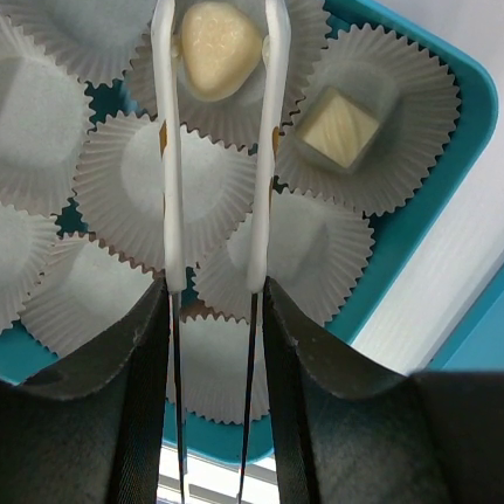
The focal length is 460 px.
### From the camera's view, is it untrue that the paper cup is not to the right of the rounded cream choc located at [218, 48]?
yes

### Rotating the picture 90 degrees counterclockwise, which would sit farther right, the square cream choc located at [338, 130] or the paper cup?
the square cream choc

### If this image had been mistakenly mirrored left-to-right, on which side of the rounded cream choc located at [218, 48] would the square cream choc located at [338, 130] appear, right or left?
left

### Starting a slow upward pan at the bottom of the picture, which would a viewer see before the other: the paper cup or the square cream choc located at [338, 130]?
the square cream choc

